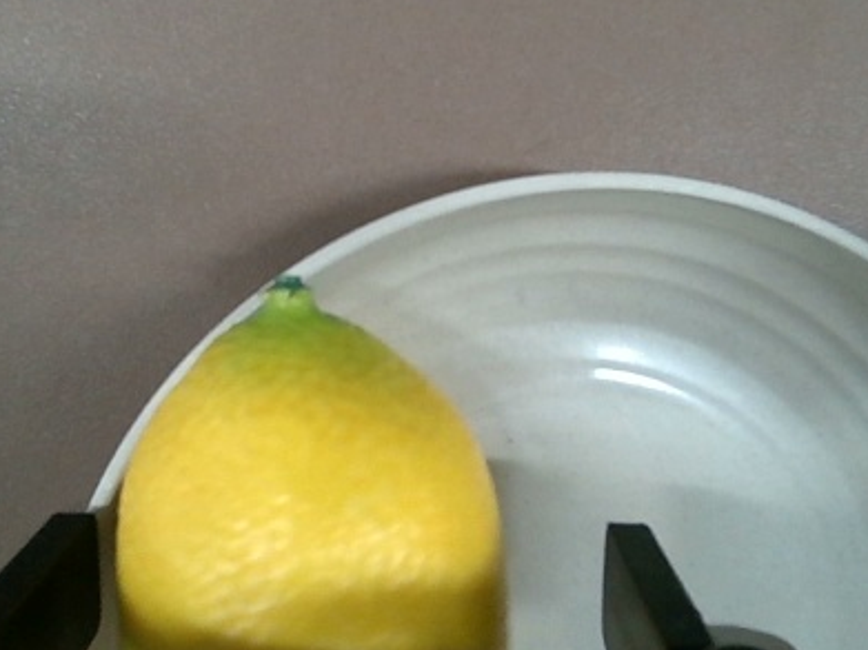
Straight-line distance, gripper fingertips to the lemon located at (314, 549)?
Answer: Approximately 58 mm
